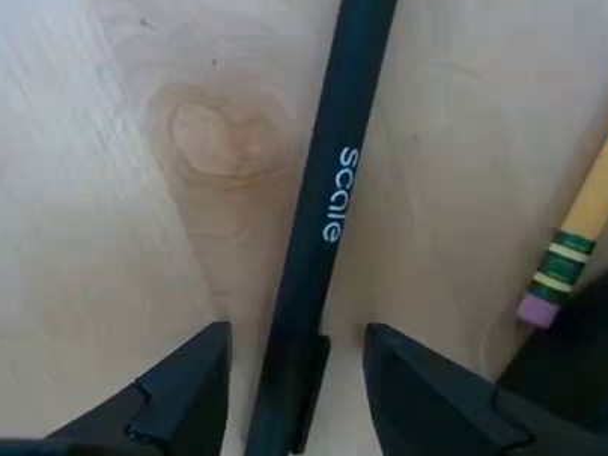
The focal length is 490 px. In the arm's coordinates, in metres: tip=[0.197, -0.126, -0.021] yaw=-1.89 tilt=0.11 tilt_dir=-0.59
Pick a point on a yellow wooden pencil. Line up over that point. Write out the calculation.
Yellow wooden pencil: at (598, 182)
Going straight down, the gripper lands at: (285, 347)
Offset right in the image ≈ 0.060 m
Offset up in the image ≈ 0.037 m
Image right, in the arm's axes = (cos(yaw), sin(yaw)) = (cos(-1.89), sin(-1.89)) = (-0.314, -0.949)
Image up, in the arm's axes = (-sin(yaw), cos(yaw)) = (0.949, -0.314)
Move = offset right · image right + offset up · image up = 0.060 · (-0.314, -0.949) + 0.037 · (0.949, -0.314) = (0.016, -0.069) m
Target = tip + move = (0.197, -0.126) + (0.016, -0.069) = (0.213, -0.195) m
Length of the move = √(0.016² + (-0.069)²) = 0.071 m
Lined up before the move (within 0.02 m)? 0.071 ≥ 0.02, so no
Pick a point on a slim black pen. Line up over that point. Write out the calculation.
Slim black pen: at (319, 244)
Going straight down, the gripper lands at: (285, 347)
Offset right in the image ≈ 0.005 m
Offset up in the image ≈ 0.025 m
Image right, in the arm's axes = (cos(yaw), sin(yaw)) = (cos(-1.89), sin(-1.89)) = (-0.314, -0.949)
Image up, in the arm's axes = (-sin(yaw), cos(yaw)) = (0.949, -0.314)
Move = offset right · image right + offset up · image up = 0.005 · (-0.314, -0.949) + 0.025 · (0.949, -0.314) = (0.022, -0.013) m
Target = tip + move = (0.197, -0.126) + (0.022, -0.013) = (0.219, -0.139) m
Length of the move = √(0.022² + (-0.013)²) = 0.026 m
Lined up before the move (within 0.02 m)? 0.026 ≥ 0.02, so no
